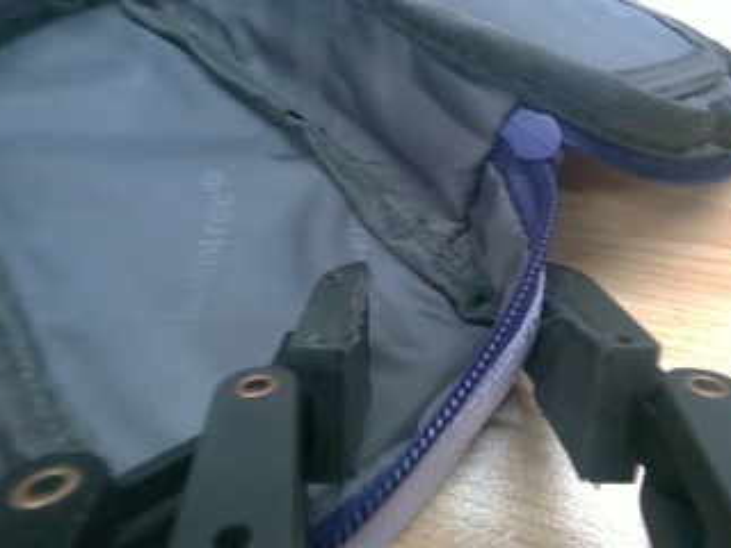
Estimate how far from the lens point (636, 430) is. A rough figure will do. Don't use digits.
Seven centimetres
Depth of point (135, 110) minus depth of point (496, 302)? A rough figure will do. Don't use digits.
Seven centimetres
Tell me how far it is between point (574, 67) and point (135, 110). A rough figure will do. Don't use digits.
Fourteen centimetres
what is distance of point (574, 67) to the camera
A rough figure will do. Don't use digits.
Nine centimetres
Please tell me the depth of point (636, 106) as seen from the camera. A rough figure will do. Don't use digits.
Nine centimetres
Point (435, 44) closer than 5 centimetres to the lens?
Nope
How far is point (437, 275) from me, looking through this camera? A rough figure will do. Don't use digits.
Eleven centimetres
